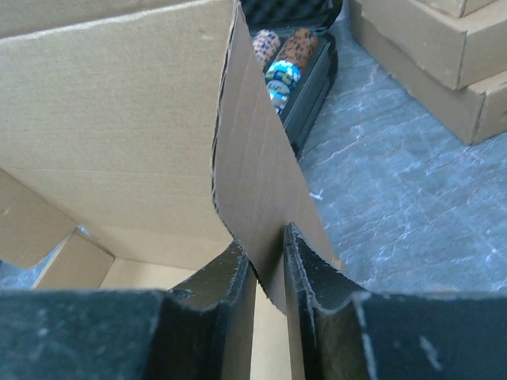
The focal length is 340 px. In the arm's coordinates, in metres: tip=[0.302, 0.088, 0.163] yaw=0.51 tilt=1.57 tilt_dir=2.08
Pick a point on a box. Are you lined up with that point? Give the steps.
Box: pixel (464, 49)
Spot straight below the gripper: (330, 332)
Gap right in the image ≈ 0.139 m
Gap up in the image ≈ 0.167 m
Image right, in the arm's axes = (cos(yaw), sin(yaw)) = (cos(0.51), sin(0.51)) = (0.873, 0.488)
Image up, in the arm's axes = (-sin(yaw), cos(yaw)) = (-0.488, 0.873)
Move = gap right × image right + gap up × image up = 0.139 × (0.873, 0.488) + 0.167 × (-0.488, 0.873) = (0.040, 0.214) m
New position = tip + move = (0.302, 0.088) + (0.040, 0.214) = (0.342, 0.302) m
Length of the move = √(0.040² + 0.214²) = 0.218 m
Lined up (within 0.02 m)? 0.218 ≥ 0.02, so no
